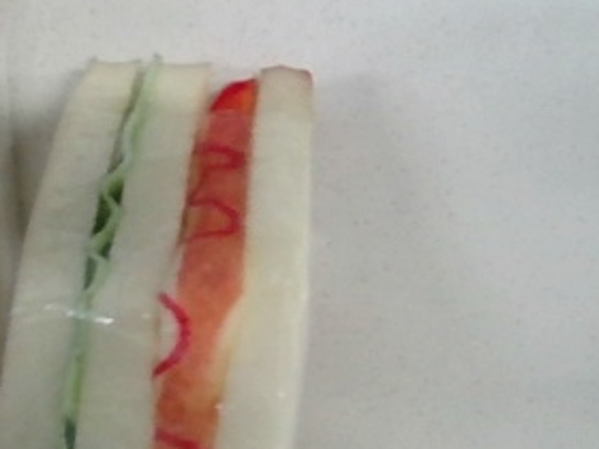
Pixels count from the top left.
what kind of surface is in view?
plain off-white surface
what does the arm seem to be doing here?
Can't tell for sure from one frame, but it looks like the camera is close in on a sandwich, maybe to pick it up or just after placing it.
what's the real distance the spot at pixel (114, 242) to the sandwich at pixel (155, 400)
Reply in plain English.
The distance from the spot at pixel (114, 242) to the sandwich at pixel (155, 400) is 3.0 centimetres.
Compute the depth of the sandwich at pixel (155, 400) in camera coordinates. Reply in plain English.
The sandwich at pixel (155, 400) lies at roughly 13.3 centimetres from the camera.
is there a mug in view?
No, there's no mug in view.
